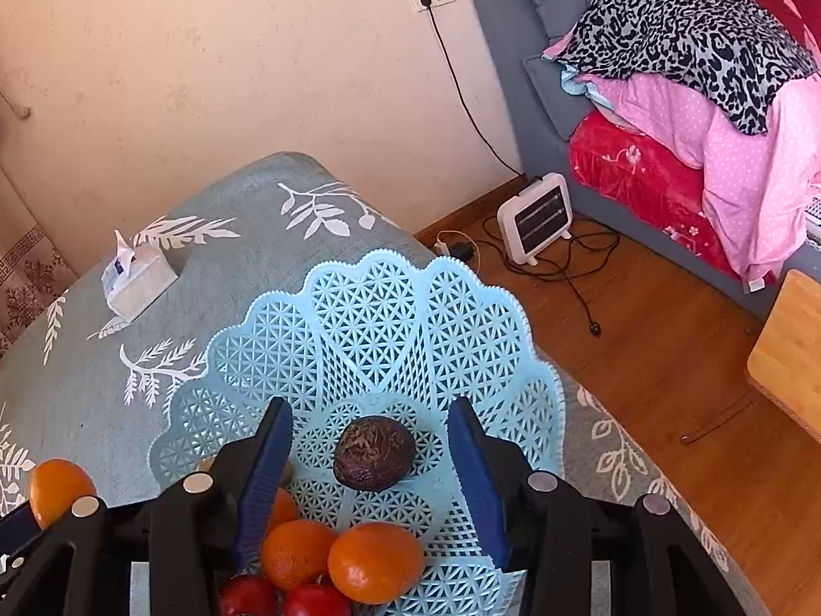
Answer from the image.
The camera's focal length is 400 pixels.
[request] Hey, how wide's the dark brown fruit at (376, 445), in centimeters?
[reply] 3.7 centimeters
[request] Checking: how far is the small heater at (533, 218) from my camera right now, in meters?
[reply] 1.242 meters
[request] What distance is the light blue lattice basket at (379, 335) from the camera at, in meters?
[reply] 0.227 meters
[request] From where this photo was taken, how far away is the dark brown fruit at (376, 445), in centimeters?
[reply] 17.5 centimeters
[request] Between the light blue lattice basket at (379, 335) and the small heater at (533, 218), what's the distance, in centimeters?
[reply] 120.3 centimeters
